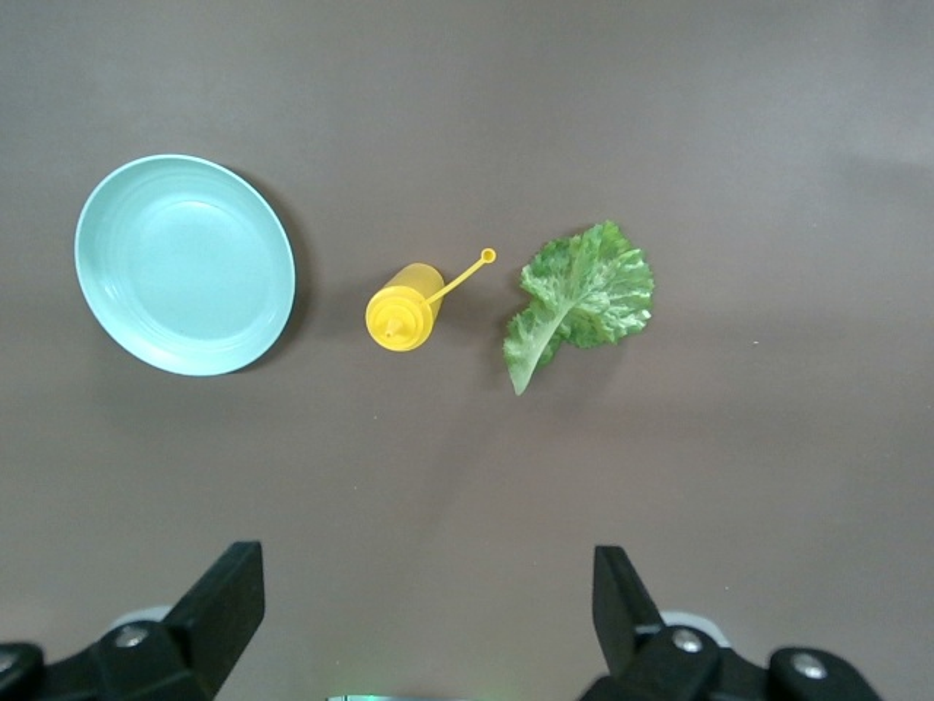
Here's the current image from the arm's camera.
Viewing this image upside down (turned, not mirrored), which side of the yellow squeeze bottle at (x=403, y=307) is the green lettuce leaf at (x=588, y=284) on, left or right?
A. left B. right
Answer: A
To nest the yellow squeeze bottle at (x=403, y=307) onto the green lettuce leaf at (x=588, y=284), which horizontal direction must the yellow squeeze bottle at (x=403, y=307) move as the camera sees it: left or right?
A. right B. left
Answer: A
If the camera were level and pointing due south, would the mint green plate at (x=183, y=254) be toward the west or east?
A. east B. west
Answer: A
